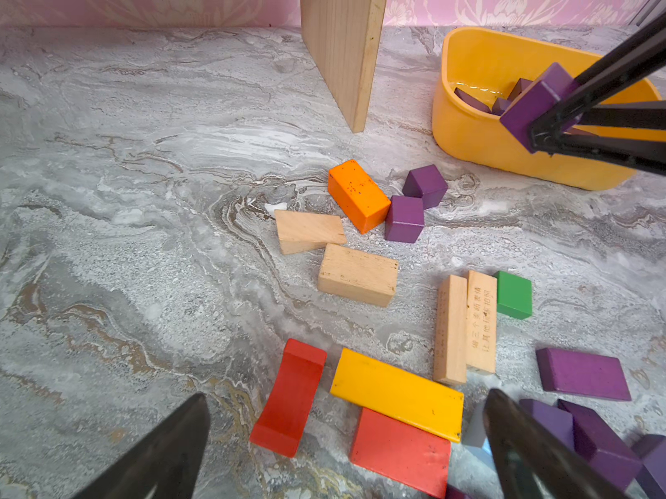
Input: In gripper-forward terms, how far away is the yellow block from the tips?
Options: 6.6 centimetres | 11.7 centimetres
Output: 6.6 centimetres
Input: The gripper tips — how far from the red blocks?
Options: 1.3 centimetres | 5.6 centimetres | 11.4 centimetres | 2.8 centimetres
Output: 11.4 centimetres
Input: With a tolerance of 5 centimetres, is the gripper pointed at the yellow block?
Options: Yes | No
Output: No
